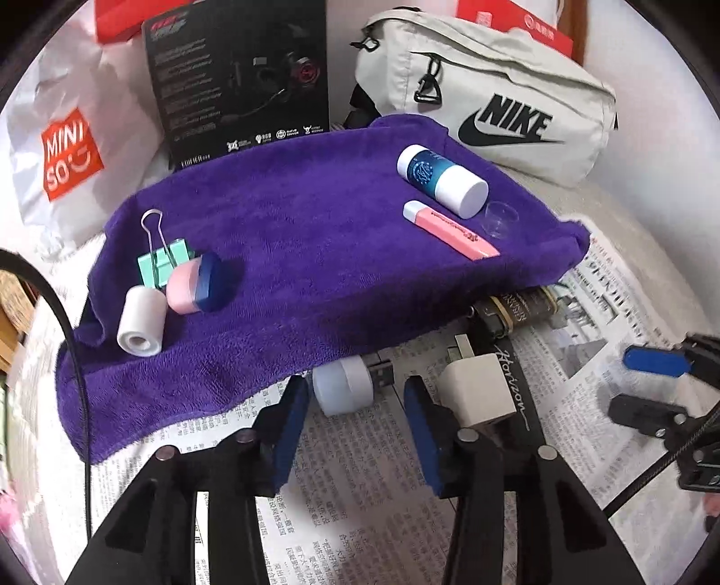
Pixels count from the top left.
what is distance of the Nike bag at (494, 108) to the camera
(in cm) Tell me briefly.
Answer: The depth is 21.7 centimeters.
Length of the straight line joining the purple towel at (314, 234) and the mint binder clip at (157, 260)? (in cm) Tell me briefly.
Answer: Close to 11.3 centimeters.
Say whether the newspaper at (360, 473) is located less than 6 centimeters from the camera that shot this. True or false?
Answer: false
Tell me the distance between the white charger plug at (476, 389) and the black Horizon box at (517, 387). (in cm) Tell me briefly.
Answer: About 3.3 centimeters.
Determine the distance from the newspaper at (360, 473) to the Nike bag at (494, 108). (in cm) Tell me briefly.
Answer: I get 35.2 centimeters.
